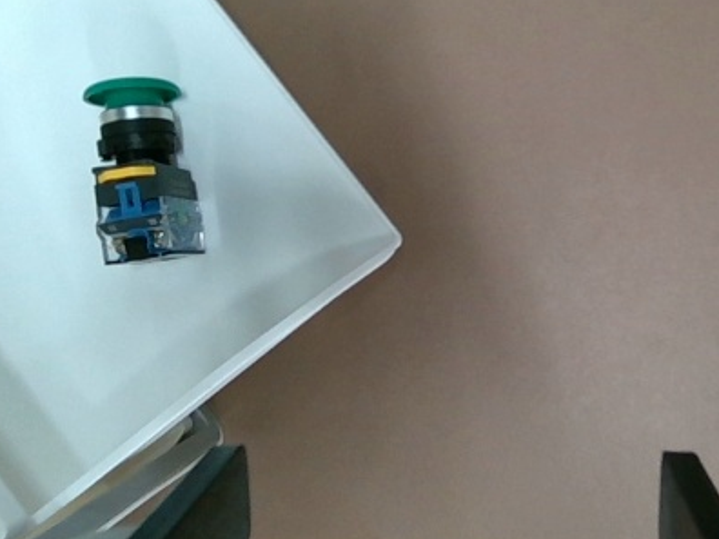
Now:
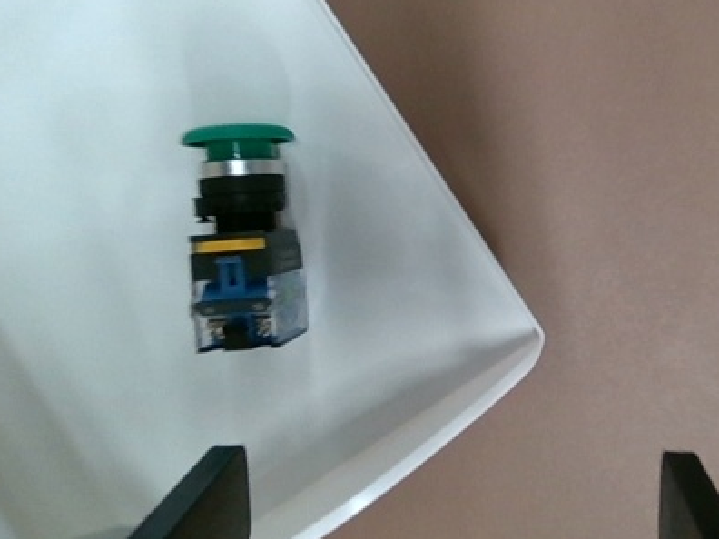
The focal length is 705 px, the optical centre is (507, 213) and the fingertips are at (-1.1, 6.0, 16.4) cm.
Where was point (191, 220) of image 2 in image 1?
[96, 160]
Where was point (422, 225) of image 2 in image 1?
[295, 158]
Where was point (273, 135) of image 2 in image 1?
[160, 86]
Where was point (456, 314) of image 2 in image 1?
[327, 226]
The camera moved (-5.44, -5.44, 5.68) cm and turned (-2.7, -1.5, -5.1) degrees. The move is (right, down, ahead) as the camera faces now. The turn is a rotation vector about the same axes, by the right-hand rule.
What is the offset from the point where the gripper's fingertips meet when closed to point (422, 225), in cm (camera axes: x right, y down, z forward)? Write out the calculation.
Same point in image 1: (295, 158)
Lens distortion: small
Without the rotation = (295, 158) rotated by (2.7, 1.5, 5.1) degrees = (321, 107)
Disparity in y = 107 - 225 = -118 px
Pixels from centre = 107 - 213 = -106 px
Depth = (focal length · move down - pixels from centre · move ahead) / disparity = (705 · (-5.44) - (-106) · 5.68) / (-118) = (-3835.2 - (-602.08)) / (-118) = -3233.12 / (-118) = 27.4 cm
Right of the camera = (x - centre x) · depth / focal length = (422 - 507) · 27.4 / 705 = -3.3 cm
Down from the camera = (y - centre y) · depth / focal length = (225 - 213) · 27.4 / 705 = 0.5 cm
Offset = (right, down, depth) - fingertips = (-3.3, 0.5, 27.4) - (-1.1, 6.0, 16.4) = (-2.2, -5.5, 11.0) cm
Would the fingertips close on that exact spot? no
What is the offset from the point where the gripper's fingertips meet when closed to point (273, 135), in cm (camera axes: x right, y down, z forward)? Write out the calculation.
Same point in image 1: (160, 86)
Lens distortion: small
Without the rotation = (160, 86) rotated by (2.7, 1.5, 5.1) degrees = (193, 24)
Disparity in y = 24 - 135 = -111 px
Pixels from centre = 24 - 213 = -189 px
Depth = (focal length · move down - pixels from centre · move ahead) / disparity = (705 · (-5.44) - (-189) · 5.68) / (-111) = (-3835.2 - (-1073.52)) / (-111) = -2761.68 / (-111) = 24.9 cm
Right of the camera = (x - centre x) · depth / focal length = (273 - 507) · 24.9 / 705 = -8.3 cm
Down from the camera = (y - centre y) · depth / focal length = (135 - 213) · 24.9 / 705 = -2.8 cm
Offset = (right, down, depth) - fingertips = (-8.3, -2.8, 24.9) - (-1.1, 6.0, 16.4) = (-7.2, -8.8, 8.5) cm
Would the fingertips close on that exact spot? no
